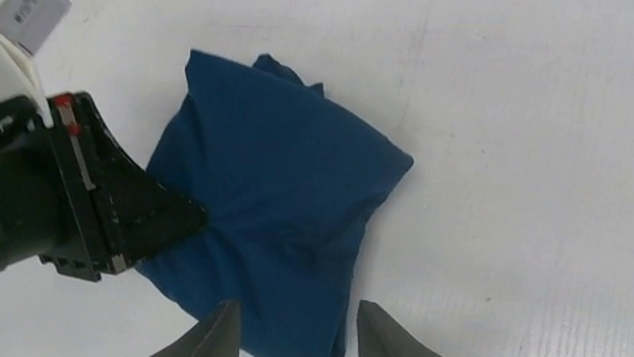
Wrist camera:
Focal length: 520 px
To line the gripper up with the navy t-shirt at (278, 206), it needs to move 11 mm to the left.
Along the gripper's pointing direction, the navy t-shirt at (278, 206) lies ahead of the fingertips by 157 mm.
